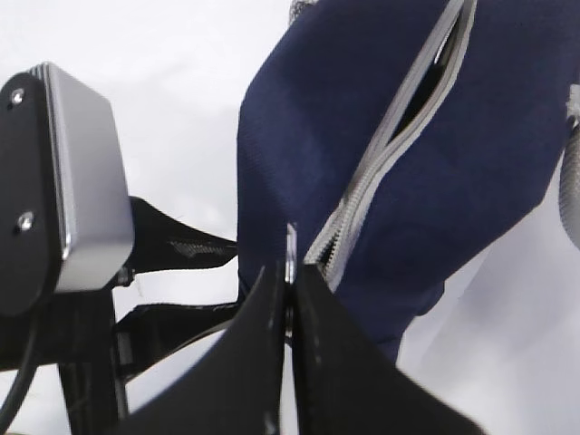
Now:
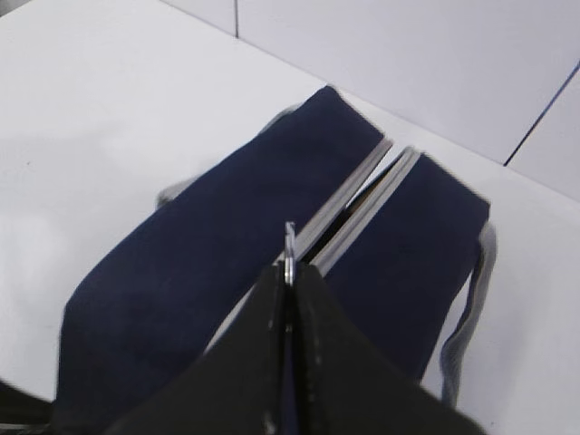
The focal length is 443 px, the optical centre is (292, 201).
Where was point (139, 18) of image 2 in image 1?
out of view
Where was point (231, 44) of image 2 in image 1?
out of view
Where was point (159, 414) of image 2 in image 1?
on the gripper
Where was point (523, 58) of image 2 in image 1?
out of view
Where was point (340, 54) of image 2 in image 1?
out of view
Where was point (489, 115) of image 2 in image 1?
out of view
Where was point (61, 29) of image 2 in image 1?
out of view
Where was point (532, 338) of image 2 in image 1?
out of view
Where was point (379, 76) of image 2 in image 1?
out of view
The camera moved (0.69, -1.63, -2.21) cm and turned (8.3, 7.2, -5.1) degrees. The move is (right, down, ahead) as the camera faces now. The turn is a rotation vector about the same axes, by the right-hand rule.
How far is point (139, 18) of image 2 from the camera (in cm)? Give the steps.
Same point in image 1: out of view, so can't triangulate
Depth ≈ 67.0 cm
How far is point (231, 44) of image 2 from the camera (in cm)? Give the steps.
Same point in image 1: out of view, so can't triangulate
Depth ≈ 65.0 cm
